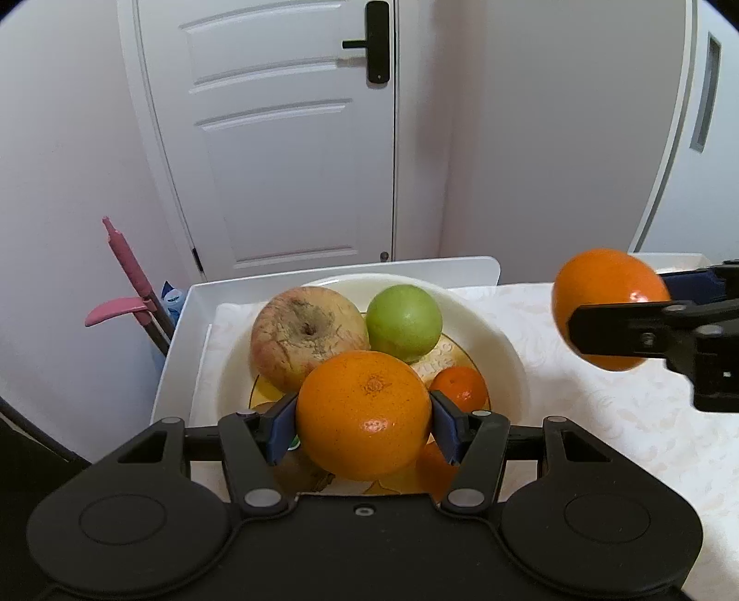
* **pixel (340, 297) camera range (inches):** 8.3
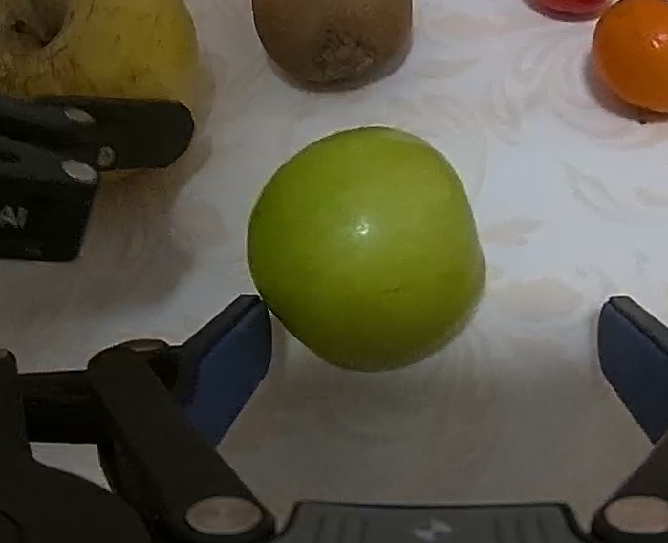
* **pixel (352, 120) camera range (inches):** 8.2
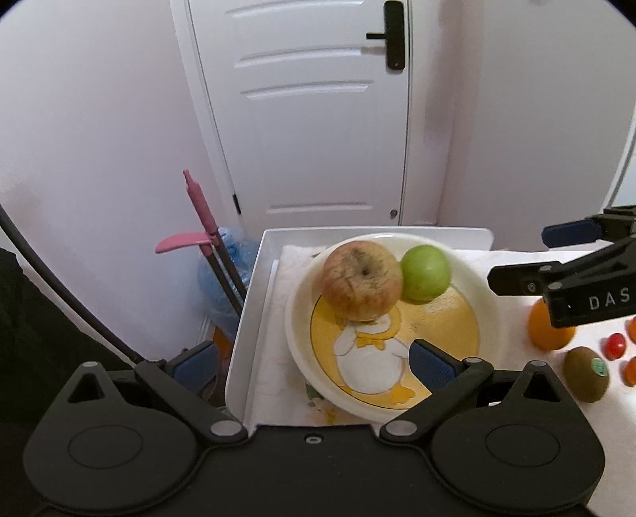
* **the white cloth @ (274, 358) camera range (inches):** 9.8
